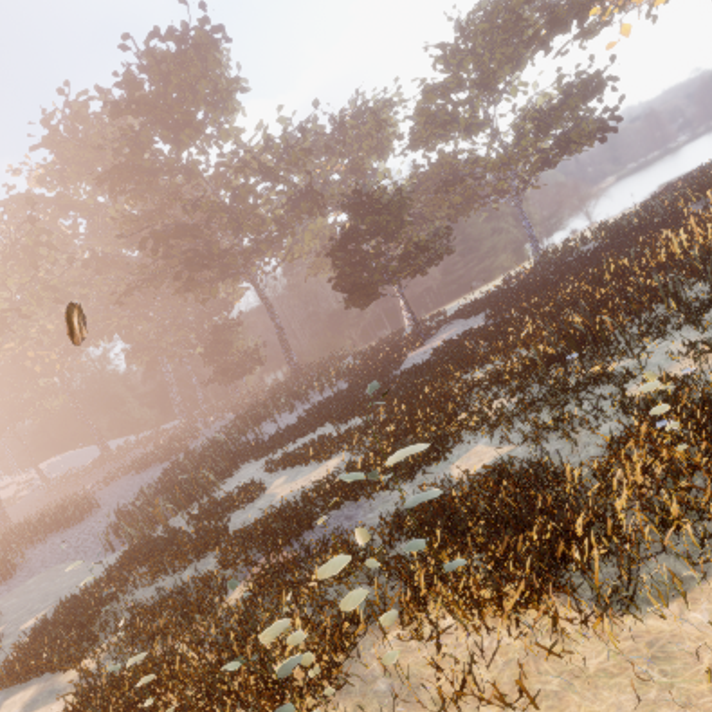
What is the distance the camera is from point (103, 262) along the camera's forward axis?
52702mm

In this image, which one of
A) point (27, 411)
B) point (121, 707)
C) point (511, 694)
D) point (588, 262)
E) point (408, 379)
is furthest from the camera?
point (27, 411)

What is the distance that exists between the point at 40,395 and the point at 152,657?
67206 millimetres

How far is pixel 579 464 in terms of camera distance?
914 centimetres

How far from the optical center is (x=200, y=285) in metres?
43.4

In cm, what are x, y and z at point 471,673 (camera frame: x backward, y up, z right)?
(-536, -307, 110)

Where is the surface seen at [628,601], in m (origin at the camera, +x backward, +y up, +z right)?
(-5.69, -2.41, 2.62)

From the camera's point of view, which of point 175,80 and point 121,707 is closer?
point 121,707

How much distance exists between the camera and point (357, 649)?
6.79 m

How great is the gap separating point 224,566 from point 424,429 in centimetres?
607

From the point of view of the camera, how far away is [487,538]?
25.5 feet

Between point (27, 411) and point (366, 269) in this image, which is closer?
point (366, 269)

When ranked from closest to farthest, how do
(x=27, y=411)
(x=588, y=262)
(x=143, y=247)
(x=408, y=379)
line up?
(x=408, y=379) < (x=588, y=262) < (x=143, y=247) < (x=27, y=411)

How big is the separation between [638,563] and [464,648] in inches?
81.5

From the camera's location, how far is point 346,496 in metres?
13.2

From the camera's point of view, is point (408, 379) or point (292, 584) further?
point (408, 379)

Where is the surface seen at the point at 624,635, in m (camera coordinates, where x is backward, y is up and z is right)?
(-5.55, -2.70, 2.54)

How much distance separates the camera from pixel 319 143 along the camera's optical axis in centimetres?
4929

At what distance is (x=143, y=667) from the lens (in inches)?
335

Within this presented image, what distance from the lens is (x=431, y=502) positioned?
417 inches

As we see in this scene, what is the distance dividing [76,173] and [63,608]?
51.9 m

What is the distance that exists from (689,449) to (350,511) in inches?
261

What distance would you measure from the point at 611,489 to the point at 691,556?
58.1 inches
